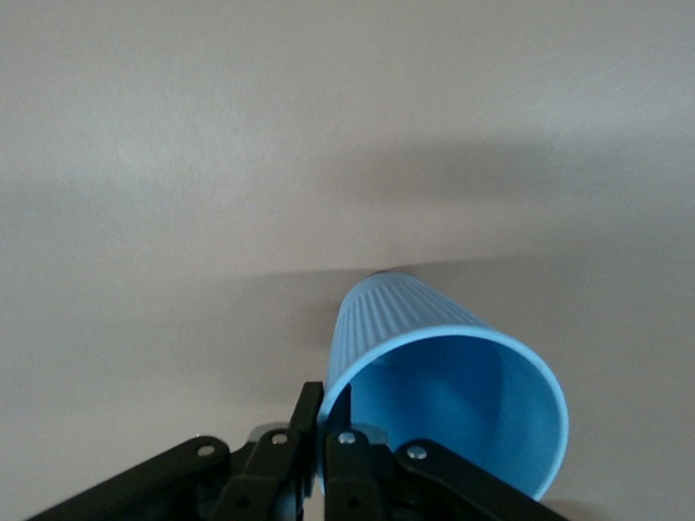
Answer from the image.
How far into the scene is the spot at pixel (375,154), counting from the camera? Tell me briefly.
Approximately 9 inches.
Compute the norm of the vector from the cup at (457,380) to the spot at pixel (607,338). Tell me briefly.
Roughly 4 inches in a straight line.
